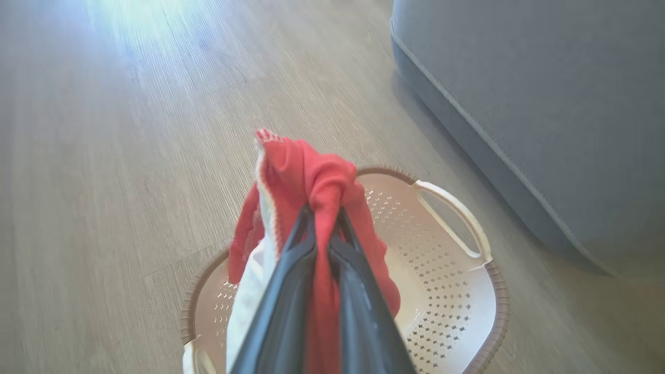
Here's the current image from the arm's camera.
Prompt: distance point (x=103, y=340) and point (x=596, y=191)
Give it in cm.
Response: 65.0cm.

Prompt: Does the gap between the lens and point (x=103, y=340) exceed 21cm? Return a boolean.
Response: True

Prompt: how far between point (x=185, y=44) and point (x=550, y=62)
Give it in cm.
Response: 72.1cm.

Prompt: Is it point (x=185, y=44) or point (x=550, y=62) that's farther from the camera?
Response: Point (x=185, y=44).

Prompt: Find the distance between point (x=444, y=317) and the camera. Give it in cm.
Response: 31.8cm.

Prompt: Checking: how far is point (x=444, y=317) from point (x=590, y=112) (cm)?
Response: 28.2cm.

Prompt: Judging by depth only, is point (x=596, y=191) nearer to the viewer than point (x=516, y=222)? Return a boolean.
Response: True

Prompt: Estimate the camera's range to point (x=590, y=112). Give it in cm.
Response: 24.7cm.

